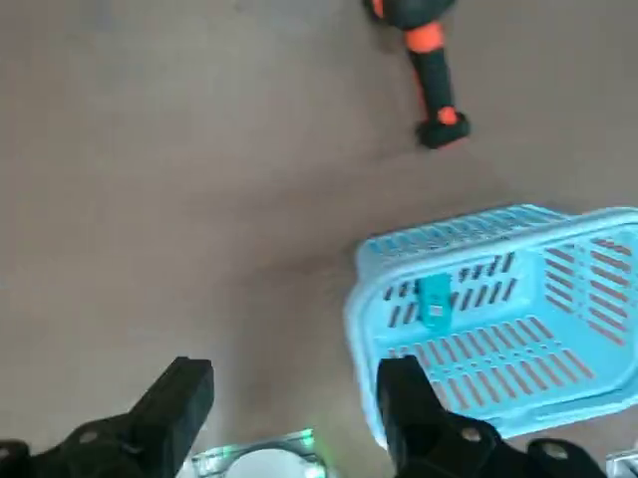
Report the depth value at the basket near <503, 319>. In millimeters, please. 559 millimeters
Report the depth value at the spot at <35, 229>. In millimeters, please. 476 millimeters
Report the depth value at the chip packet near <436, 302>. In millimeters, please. 508 millimeters
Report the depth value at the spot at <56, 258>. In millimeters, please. 490 millimeters
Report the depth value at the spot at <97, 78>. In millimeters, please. 427 millimeters
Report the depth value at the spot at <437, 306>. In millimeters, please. 509 millimeters
